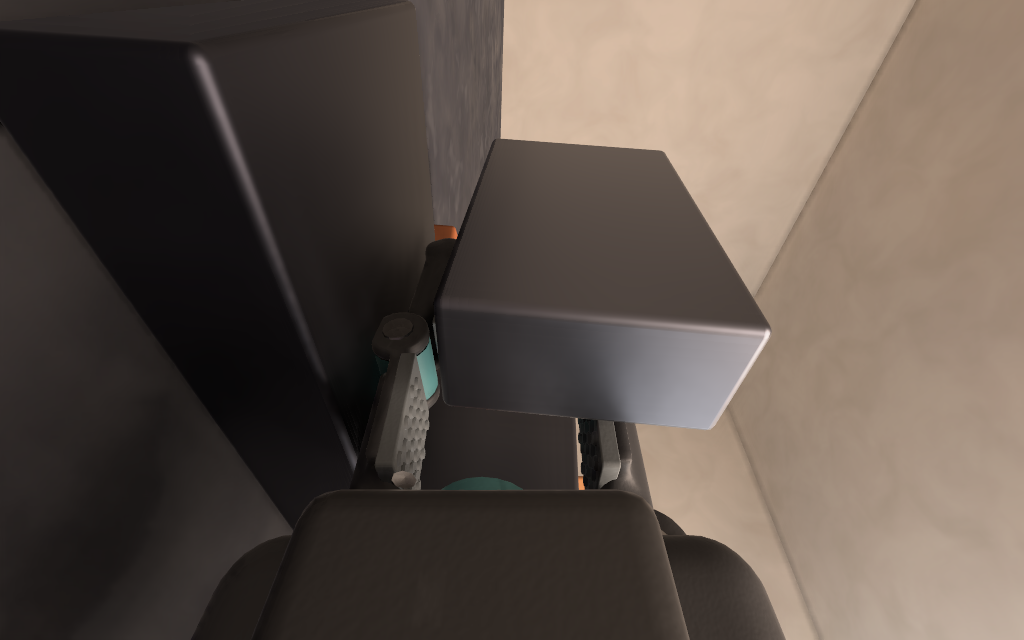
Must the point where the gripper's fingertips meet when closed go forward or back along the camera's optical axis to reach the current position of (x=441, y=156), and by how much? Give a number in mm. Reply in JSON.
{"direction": "forward", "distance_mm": 145}

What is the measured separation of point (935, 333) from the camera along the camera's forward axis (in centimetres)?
212.0

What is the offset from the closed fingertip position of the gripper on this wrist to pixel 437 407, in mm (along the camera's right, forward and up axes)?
(-26, 21, -43)

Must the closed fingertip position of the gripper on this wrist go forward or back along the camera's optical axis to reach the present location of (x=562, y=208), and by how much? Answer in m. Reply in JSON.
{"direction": "back", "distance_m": 0.044}

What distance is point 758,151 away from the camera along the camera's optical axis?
118.48 inches

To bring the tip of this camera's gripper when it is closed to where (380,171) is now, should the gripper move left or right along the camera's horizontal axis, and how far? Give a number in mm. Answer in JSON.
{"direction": "left", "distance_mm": 28}

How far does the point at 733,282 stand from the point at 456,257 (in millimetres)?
50

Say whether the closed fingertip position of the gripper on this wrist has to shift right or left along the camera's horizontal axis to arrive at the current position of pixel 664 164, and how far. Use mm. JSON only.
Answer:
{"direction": "right", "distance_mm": 46}

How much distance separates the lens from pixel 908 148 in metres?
2.369

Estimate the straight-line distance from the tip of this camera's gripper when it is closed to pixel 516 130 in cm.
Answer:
323.6

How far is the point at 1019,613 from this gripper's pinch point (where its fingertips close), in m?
2.868

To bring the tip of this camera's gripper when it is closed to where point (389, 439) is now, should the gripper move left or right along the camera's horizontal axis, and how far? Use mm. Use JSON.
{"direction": "left", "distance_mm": 22}

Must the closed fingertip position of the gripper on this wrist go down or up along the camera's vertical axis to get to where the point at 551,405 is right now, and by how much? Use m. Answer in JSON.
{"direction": "down", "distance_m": 0.026}

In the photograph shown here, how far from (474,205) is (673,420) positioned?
0.202 ft

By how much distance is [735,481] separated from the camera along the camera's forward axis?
353.3cm

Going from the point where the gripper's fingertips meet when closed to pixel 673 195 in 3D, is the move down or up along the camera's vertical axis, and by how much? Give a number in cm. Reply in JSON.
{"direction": "up", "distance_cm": 2.2}

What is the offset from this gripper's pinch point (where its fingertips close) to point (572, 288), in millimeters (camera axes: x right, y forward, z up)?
(13, -67, -4)

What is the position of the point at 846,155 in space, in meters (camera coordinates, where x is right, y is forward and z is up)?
(2.330, 2.842, 1.146)

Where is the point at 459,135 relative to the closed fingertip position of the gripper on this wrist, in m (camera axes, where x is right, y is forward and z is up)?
(-0.041, 0.201, 0.143)

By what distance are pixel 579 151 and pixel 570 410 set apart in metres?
0.081
